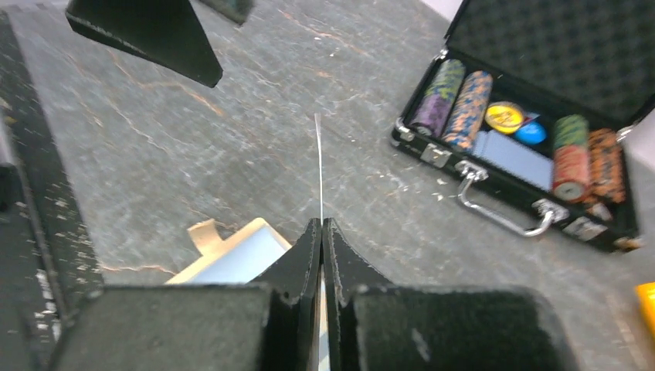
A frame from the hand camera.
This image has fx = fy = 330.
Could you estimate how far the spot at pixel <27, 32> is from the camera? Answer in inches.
Depth: 16.6 in.
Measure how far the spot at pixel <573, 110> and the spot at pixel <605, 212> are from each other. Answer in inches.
About 7.0 in, straight-line.
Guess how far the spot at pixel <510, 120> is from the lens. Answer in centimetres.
Looks like 46.5 cm.
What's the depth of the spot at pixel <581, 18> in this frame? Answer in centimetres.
Maybe 44.3 cm.
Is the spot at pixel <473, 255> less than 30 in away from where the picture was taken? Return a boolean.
true
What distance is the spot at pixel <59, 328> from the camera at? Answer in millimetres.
Looks like 241 mm.
